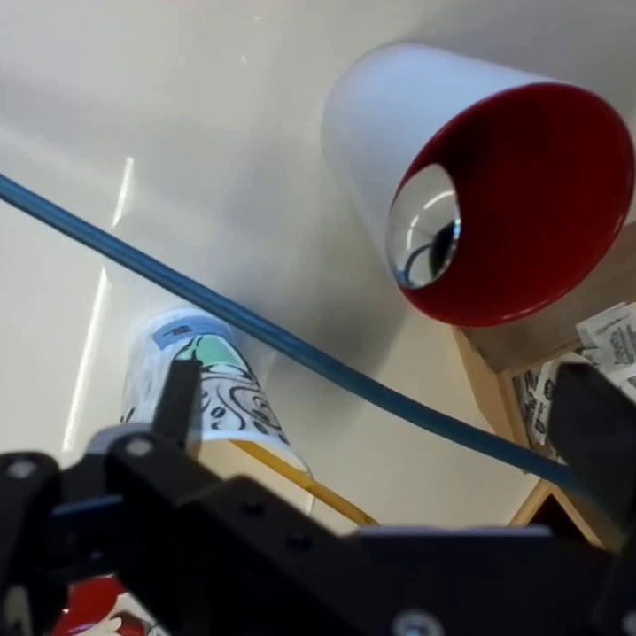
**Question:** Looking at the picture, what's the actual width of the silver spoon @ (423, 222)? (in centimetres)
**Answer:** 2.2 centimetres

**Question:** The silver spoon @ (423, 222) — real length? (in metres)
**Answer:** It's 0.038 metres long.

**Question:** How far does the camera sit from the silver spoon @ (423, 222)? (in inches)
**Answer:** About 8.2 inches.

